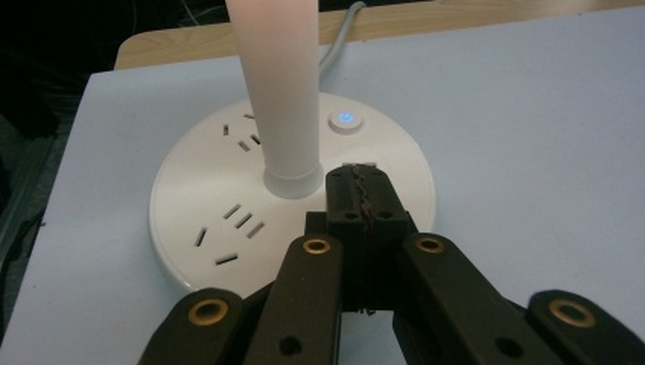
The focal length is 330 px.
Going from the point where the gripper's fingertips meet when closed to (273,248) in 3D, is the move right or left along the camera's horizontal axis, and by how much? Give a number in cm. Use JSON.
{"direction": "left", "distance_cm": 2.7}

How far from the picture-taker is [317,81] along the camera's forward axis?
0.10 meters

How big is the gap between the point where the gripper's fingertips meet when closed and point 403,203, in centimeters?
2.7

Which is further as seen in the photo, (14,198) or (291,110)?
(14,198)

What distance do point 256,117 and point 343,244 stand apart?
53mm

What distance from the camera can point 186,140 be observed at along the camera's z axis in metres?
0.15

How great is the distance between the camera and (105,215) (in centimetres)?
16.3

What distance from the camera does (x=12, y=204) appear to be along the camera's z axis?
102.8 centimetres

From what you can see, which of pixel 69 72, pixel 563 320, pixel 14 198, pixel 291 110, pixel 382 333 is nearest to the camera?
pixel 563 320

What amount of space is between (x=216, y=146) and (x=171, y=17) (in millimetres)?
1467

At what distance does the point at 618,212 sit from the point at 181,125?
241 millimetres

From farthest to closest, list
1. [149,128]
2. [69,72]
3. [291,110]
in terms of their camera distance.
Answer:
1. [69,72]
2. [149,128]
3. [291,110]

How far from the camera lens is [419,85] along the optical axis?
22.3 cm

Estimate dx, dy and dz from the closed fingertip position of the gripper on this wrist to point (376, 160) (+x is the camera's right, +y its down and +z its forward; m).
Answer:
(0.014, -0.017, 0.029)

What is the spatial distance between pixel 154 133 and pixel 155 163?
0.03 meters

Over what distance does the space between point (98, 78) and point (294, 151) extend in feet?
0.66

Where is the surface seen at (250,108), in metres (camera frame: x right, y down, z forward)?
(-0.036, -0.037, 0.164)

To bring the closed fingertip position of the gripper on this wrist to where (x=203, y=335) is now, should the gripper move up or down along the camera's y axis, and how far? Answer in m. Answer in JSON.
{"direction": "down", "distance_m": 0.017}

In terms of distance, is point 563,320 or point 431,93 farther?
point 431,93

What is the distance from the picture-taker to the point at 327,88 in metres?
0.22

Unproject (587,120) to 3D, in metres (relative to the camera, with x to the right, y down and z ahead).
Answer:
(0.164, -0.038, 0.203)

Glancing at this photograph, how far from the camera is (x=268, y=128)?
10.7 centimetres

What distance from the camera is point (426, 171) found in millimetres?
140

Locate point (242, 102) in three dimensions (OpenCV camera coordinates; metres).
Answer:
(-0.041, -0.041, 0.167)

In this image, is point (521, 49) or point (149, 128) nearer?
point (149, 128)

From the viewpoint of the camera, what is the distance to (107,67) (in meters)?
1.21

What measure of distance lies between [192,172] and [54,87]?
138.9 centimetres
